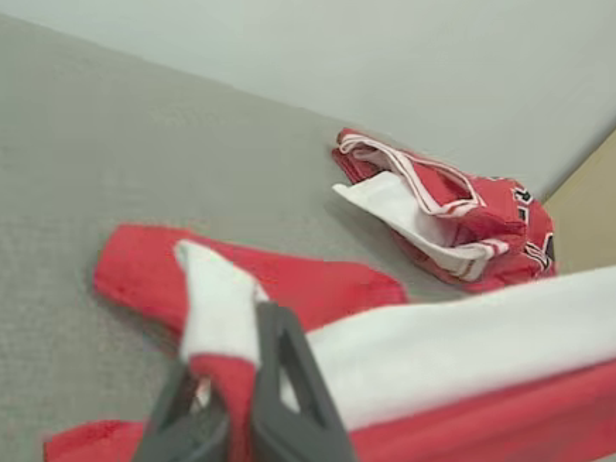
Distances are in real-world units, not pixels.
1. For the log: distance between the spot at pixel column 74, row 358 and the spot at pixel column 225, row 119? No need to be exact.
Roughly 29 cm.
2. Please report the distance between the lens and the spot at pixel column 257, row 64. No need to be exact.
Roughly 76 cm.
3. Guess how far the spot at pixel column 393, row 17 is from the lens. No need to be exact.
Roughly 83 cm.
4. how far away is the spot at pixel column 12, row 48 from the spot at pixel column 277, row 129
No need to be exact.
Roughly 22 cm.
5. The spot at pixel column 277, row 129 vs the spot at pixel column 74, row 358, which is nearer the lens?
The spot at pixel column 74, row 358.
